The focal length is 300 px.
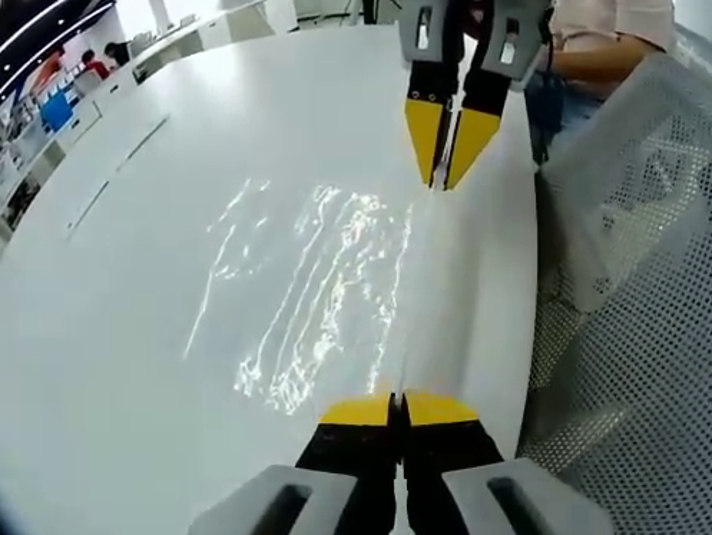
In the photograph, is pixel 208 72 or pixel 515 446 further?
pixel 208 72

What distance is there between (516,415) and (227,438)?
0.548ft

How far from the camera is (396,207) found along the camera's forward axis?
22.7cm

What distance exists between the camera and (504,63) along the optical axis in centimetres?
11.9

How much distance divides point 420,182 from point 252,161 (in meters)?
0.178

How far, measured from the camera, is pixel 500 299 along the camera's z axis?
172mm

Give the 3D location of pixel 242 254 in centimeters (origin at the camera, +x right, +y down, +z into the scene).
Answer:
(-8.9, -0.9, 22.7)

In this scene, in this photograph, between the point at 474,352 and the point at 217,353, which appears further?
the point at 217,353

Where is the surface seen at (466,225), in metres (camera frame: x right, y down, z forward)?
(0.079, -0.030, 0.207)

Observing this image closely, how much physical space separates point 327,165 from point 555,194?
203 millimetres

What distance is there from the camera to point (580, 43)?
0.464 metres

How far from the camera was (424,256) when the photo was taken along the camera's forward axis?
0.653ft

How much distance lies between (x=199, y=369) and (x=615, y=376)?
252 mm

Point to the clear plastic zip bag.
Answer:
[315,293]

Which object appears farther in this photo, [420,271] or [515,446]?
[420,271]

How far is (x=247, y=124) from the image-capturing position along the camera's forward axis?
0.352 meters

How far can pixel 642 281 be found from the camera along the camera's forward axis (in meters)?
0.109

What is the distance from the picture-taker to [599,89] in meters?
0.470

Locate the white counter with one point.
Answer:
(113, 322)
